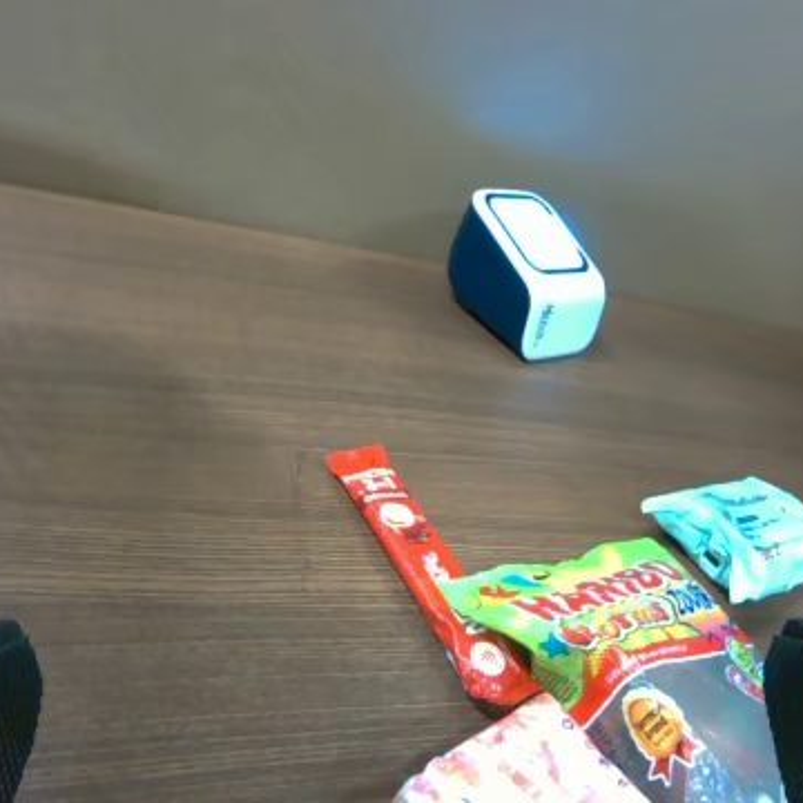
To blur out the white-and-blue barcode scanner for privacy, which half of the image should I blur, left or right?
right

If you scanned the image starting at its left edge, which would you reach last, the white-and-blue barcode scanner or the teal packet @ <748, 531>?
the teal packet

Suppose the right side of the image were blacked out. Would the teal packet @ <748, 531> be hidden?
yes

